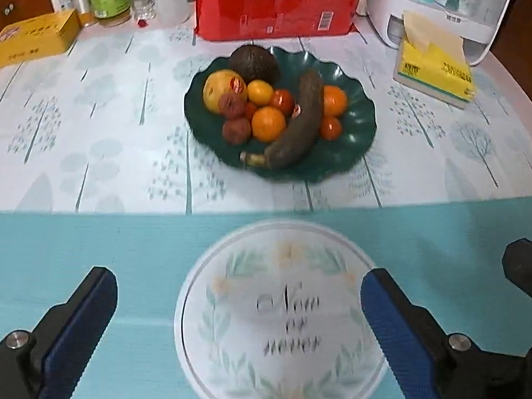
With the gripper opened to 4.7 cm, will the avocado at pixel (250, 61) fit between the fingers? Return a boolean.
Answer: False
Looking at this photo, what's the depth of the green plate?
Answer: 36.9 cm.
